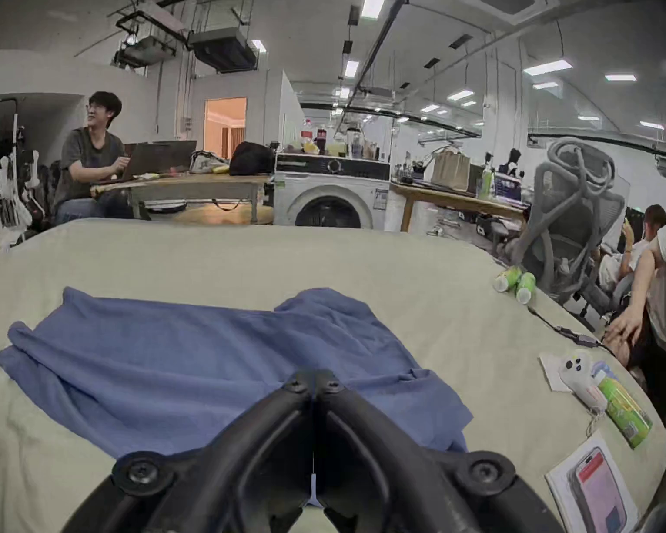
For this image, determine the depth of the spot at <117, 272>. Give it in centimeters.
43.3
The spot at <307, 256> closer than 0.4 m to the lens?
no
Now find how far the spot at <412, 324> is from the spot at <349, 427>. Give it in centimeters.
36.5
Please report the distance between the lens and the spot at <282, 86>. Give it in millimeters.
4859
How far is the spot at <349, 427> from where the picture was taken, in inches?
2.7
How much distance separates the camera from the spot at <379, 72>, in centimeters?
634.8
